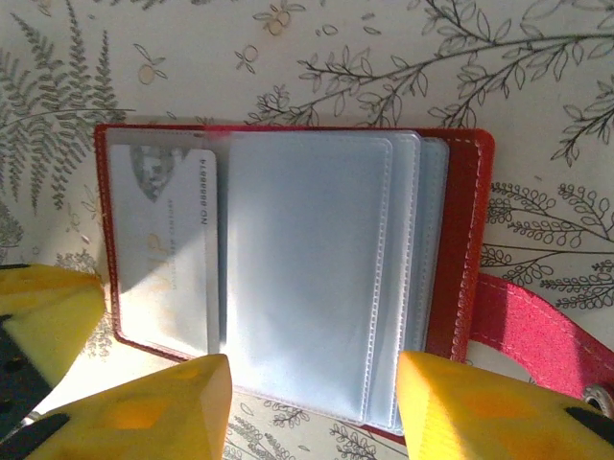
forward distance from the jaw tips along the gripper's axis to the thin whitish plastic credit card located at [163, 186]:
0.071 m
the thin whitish plastic credit card sideways correction:
left: 0.058 m
Image vertical correction to aim the jaws at the thin whitish plastic credit card:
up
